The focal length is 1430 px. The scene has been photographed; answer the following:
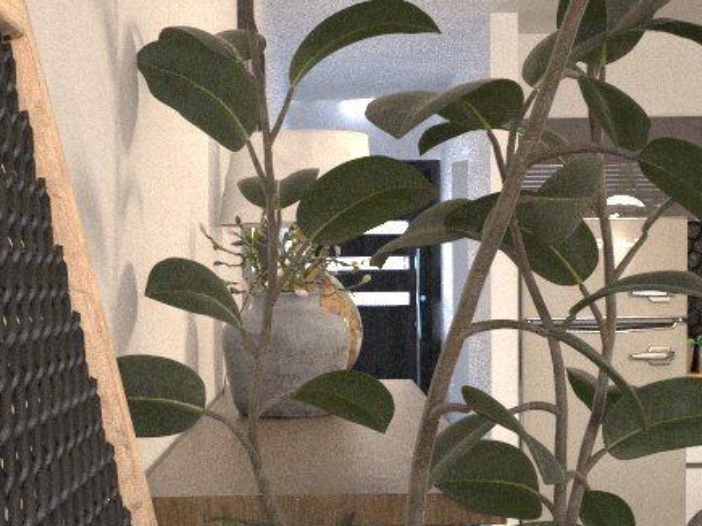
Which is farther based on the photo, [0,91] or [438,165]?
[438,165]

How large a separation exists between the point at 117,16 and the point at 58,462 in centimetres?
115

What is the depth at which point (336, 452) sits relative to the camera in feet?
6.87

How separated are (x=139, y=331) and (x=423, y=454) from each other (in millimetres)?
802

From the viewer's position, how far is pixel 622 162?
7.54 metres

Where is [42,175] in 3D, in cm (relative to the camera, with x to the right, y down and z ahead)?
(-18, -5, 86)

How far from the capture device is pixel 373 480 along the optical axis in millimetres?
1803

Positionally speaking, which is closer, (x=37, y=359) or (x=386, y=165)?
(x=37, y=359)

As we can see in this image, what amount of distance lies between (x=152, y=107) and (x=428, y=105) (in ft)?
3.21

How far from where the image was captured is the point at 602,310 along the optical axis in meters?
7.16

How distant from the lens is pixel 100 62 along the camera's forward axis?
165 centimetres

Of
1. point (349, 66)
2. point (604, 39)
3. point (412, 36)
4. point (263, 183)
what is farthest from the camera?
point (349, 66)

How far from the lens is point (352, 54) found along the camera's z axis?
848cm

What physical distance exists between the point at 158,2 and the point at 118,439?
4.89ft

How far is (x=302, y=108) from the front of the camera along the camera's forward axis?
10623 mm

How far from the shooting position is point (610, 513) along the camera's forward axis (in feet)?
5.08

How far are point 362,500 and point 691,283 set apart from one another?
1.65ft

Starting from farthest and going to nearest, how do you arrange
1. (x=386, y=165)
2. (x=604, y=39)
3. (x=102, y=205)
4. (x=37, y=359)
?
(x=386, y=165), (x=102, y=205), (x=604, y=39), (x=37, y=359)

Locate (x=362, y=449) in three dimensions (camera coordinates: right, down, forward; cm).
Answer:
(2, 28, 213)

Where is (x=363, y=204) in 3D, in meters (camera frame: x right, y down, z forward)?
(0.02, -0.07, 1.79)

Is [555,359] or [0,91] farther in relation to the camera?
[555,359]

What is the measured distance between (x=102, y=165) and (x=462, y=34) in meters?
6.40

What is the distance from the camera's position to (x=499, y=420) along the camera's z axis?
43.9 inches
